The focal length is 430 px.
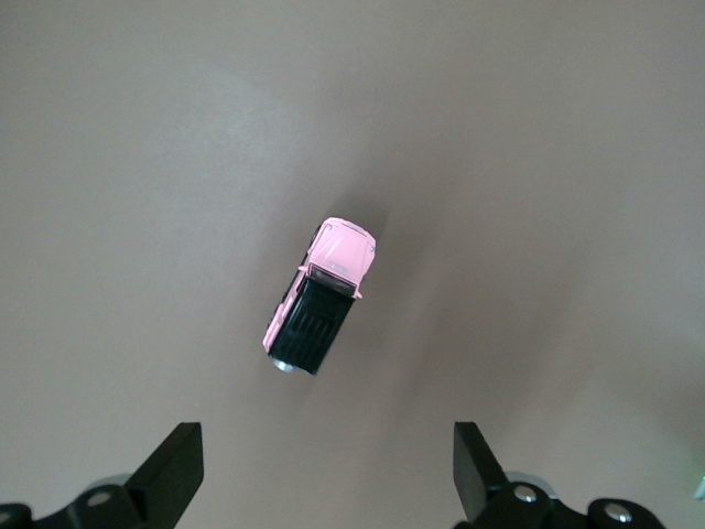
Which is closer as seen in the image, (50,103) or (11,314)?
(50,103)

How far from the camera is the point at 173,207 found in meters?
0.343

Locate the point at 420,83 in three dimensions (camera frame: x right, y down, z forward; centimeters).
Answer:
(5.4, -15.6, 35.7)

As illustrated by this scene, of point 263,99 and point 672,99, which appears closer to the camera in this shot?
point 263,99

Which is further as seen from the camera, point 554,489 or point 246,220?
point 554,489

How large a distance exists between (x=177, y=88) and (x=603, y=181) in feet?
1.249

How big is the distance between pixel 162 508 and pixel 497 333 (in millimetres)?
344

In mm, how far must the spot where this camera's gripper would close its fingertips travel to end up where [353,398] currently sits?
239

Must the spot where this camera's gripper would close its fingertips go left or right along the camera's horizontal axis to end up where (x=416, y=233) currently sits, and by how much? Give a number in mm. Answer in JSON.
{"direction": "right", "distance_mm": 64}

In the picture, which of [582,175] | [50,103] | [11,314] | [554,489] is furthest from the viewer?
[554,489]

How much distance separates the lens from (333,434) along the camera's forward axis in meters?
0.399

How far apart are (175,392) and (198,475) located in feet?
0.813

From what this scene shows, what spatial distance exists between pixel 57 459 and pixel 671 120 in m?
0.630

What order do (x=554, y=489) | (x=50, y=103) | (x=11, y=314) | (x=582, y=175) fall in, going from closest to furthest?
(x=50, y=103) < (x=11, y=314) < (x=582, y=175) < (x=554, y=489)

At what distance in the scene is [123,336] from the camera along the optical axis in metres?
0.353

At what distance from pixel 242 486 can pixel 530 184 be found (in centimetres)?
38.3

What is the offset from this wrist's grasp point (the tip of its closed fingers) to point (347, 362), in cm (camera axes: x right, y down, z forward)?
(0.3, 2.2, 22.5)

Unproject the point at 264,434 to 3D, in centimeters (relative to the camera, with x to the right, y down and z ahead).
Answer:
(-8.3, 15.1, 38.8)

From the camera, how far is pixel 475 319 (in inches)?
15.80

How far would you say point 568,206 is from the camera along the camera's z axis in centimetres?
39.7

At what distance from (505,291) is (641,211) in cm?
15.7

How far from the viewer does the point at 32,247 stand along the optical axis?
1.086ft

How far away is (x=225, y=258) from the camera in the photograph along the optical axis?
356 mm

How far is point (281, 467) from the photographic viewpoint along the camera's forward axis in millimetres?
396

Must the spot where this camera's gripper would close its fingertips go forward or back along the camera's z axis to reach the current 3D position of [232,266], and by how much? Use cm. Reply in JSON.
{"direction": "forward", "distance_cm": 19.4}

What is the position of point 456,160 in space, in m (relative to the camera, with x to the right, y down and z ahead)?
(0.088, -0.095, 0.373)

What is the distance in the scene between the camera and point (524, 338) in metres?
0.413
